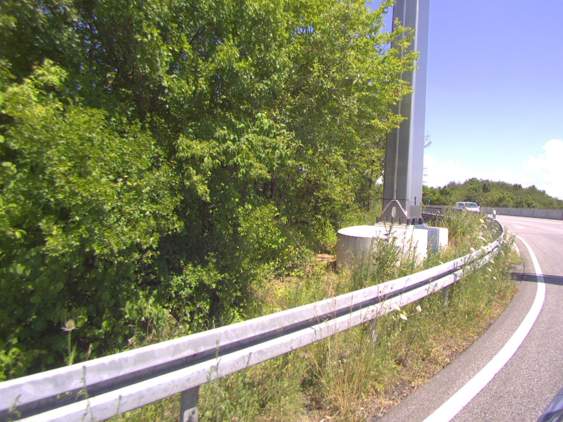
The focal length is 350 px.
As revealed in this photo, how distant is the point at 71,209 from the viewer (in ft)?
8.95

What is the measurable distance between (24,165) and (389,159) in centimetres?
797

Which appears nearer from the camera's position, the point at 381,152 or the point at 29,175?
the point at 29,175

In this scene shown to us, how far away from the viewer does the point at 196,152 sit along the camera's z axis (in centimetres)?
363

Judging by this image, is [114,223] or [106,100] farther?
[106,100]

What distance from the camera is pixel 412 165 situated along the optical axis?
8.96 m

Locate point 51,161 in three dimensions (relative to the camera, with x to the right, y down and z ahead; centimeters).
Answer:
(-153, -32, 241)

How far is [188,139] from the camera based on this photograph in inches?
145

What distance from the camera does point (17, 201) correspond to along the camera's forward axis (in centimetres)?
291

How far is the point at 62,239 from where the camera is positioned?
2.68m

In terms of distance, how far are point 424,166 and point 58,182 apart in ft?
29.9

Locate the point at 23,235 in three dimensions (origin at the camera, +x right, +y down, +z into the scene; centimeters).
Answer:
(-187, 17, 265)

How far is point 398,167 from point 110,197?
293 inches

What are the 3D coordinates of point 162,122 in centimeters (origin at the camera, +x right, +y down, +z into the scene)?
(-186, -134, 560)

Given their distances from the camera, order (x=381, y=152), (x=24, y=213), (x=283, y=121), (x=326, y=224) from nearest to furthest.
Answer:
(x=24, y=213) → (x=283, y=121) → (x=381, y=152) → (x=326, y=224)

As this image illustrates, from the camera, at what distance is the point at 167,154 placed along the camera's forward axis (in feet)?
12.7

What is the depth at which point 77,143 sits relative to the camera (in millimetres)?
2660

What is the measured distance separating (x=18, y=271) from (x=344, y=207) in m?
13.7

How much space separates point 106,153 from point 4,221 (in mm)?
869

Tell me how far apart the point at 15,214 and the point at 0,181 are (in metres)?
0.26

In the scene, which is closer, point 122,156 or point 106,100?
point 122,156

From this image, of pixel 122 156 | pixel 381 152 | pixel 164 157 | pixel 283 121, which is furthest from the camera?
pixel 381 152

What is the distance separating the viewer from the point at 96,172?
314 cm
